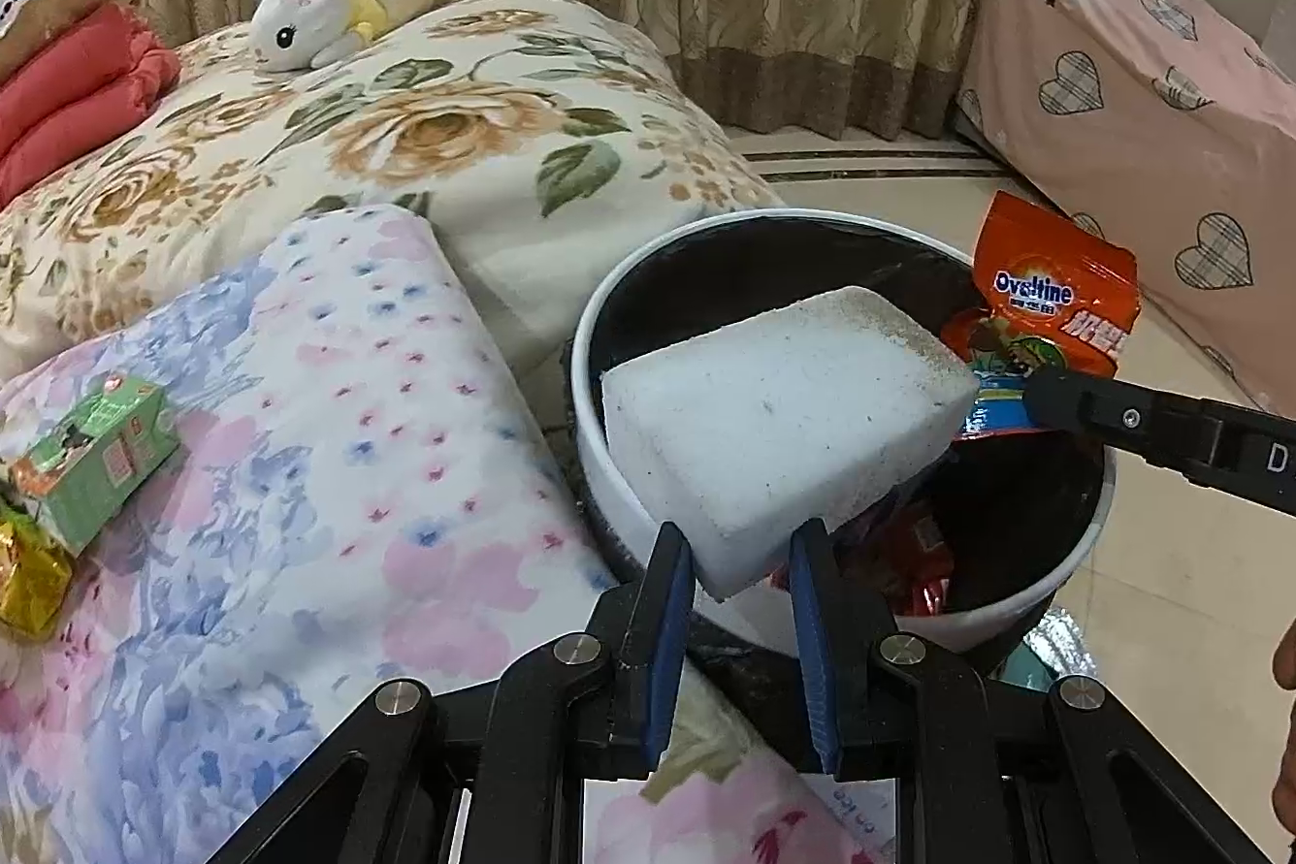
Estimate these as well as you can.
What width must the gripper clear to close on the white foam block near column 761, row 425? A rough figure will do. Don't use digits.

Five centimetres.

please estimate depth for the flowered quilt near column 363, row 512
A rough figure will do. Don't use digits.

Eighteen centimetres.

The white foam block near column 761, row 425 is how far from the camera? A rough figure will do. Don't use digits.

Twelve centimetres.

